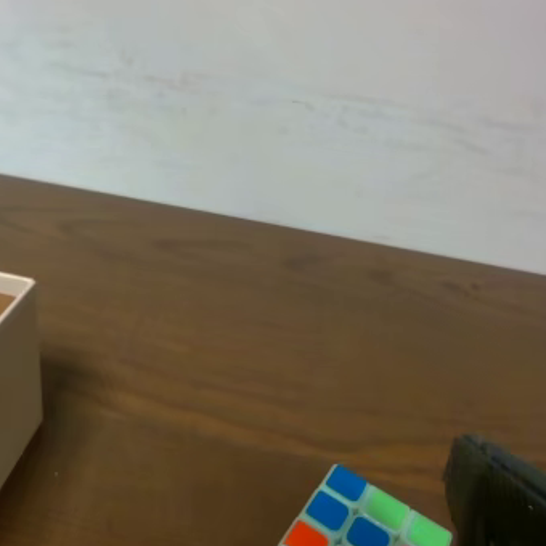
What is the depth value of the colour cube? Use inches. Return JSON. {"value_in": 8.5}
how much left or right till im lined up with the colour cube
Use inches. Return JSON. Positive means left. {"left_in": -2.6}
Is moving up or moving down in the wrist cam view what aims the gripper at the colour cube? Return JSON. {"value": "down"}
